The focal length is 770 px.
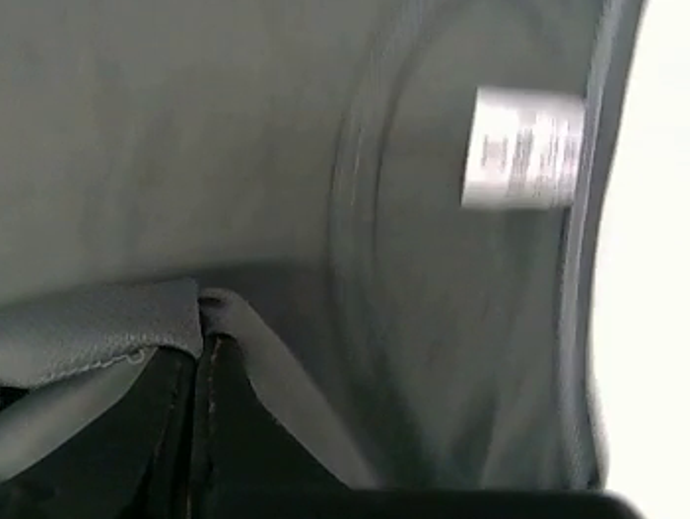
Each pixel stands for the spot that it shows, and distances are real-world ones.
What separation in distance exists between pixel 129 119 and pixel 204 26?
3.3 cm

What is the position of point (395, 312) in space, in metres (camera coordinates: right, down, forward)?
(0.014, 0.015, 0.226)

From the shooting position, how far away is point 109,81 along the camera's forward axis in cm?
21.2

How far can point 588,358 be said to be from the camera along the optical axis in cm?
23.0

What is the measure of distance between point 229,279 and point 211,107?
0.049 m

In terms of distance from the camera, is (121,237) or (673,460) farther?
(673,460)

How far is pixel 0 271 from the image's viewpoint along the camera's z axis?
0.215 metres

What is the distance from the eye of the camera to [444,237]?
224 millimetres

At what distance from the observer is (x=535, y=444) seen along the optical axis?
0.235 meters

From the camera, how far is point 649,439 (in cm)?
24.0

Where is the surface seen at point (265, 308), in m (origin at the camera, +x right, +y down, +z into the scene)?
(-0.023, 0.014, 0.222)

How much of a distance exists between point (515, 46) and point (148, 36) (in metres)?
0.100

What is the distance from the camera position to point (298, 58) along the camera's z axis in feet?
0.703

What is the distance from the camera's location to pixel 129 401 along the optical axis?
0.102 meters

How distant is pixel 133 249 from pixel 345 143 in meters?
0.068

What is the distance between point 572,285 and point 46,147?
154mm

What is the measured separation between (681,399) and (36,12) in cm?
21.5

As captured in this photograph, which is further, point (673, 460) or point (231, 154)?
point (673, 460)

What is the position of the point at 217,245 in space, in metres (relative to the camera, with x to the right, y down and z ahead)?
(-0.037, -0.004, 0.219)

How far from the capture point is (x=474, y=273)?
0.226m

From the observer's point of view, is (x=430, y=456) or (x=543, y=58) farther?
(x=430, y=456)
